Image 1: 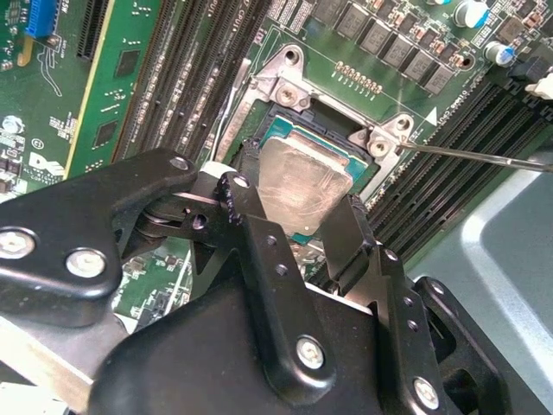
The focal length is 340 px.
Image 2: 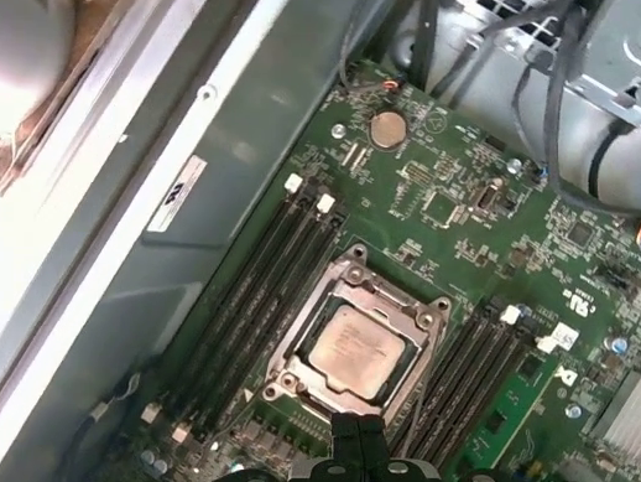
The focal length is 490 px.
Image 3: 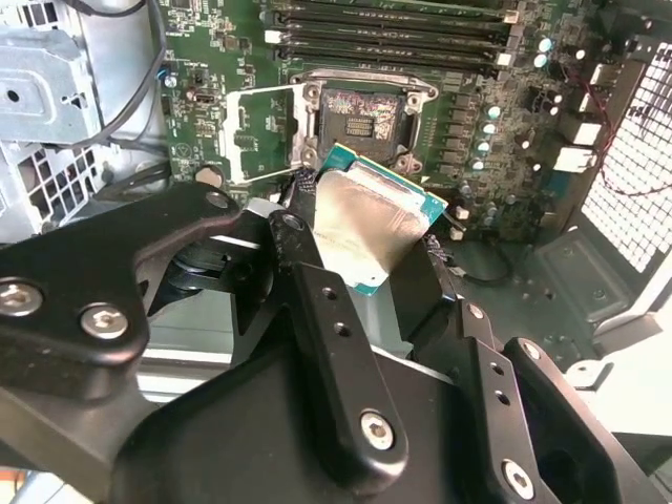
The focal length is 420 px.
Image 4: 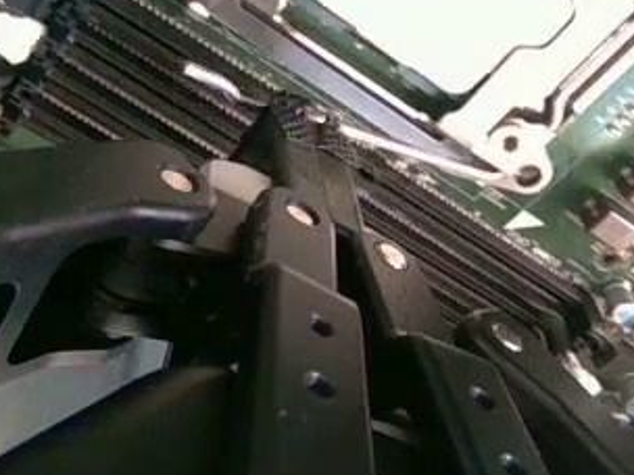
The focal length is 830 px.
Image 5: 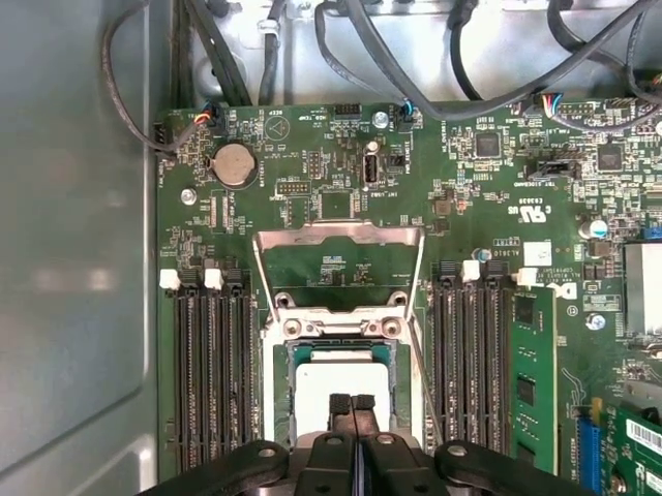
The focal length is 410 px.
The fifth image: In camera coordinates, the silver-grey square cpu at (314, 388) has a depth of 18.7 cm.
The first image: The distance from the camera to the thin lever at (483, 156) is 11.0 cm.
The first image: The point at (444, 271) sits 17.7 cm from the camera.
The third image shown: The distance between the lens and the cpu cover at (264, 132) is 30.8 cm.
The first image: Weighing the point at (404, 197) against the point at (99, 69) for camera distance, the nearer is the point at (99, 69).
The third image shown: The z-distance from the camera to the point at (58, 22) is 27.1 cm.
